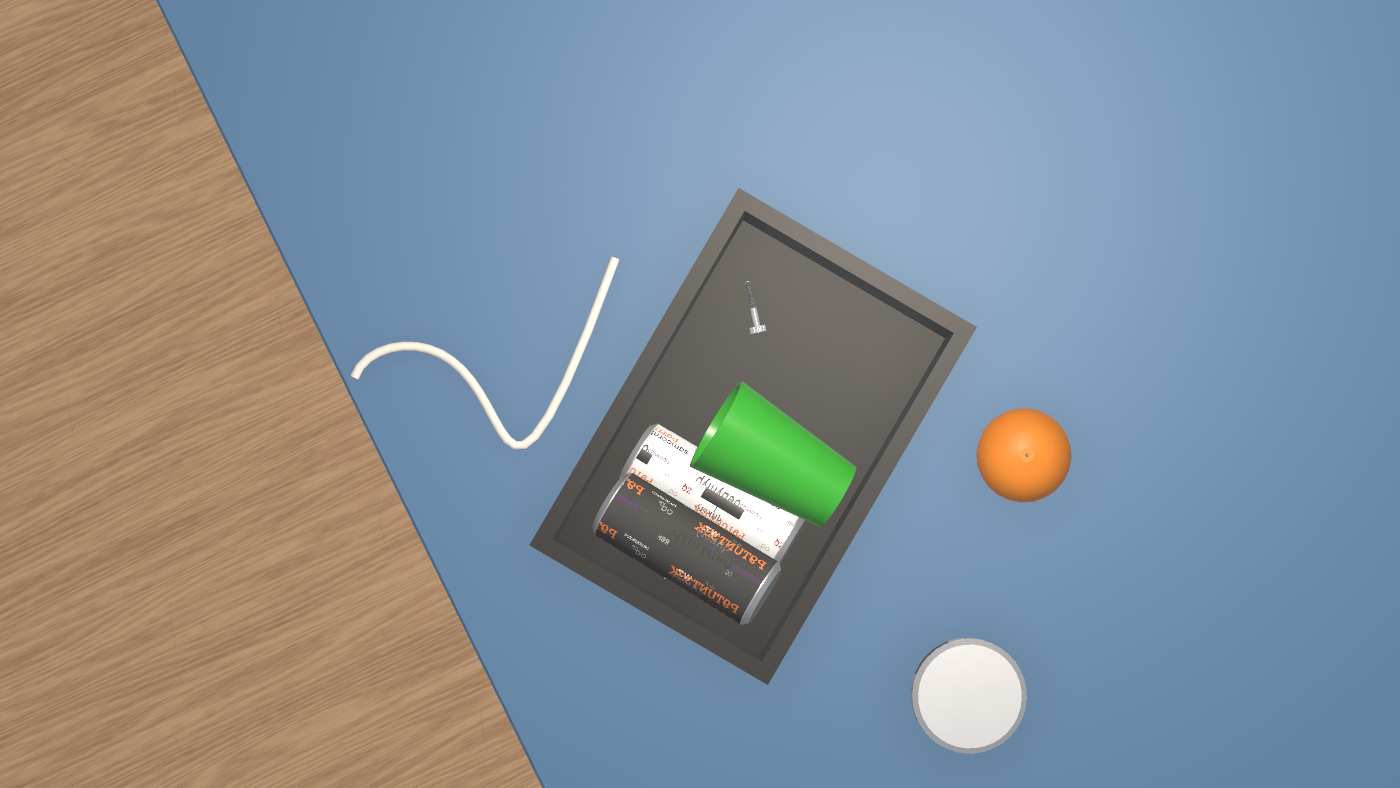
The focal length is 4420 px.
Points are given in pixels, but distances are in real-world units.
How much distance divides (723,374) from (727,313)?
4.6 centimetres

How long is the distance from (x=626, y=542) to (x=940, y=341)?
0.980 ft

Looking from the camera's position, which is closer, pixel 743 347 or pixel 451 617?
pixel 743 347

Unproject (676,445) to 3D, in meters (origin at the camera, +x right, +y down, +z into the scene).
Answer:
(-0.017, 0.038, 3.240)

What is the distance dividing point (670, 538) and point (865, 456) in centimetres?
19.9

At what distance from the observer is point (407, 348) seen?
331.3cm

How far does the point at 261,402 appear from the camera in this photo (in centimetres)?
410.1

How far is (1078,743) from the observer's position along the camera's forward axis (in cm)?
331.4

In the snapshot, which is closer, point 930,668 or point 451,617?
point 930,668

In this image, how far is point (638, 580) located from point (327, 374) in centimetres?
85.8

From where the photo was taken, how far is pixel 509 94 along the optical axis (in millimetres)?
3323

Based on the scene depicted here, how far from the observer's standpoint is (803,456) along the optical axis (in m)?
3.19

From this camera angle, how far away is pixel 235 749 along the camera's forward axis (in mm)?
4094

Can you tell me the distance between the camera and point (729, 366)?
10.880 feet

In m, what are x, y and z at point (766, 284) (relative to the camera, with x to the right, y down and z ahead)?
(0.050, -0.082, 3.318)

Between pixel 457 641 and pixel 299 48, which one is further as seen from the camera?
pixel 457 641

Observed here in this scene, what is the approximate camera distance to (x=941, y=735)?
327.9 cm
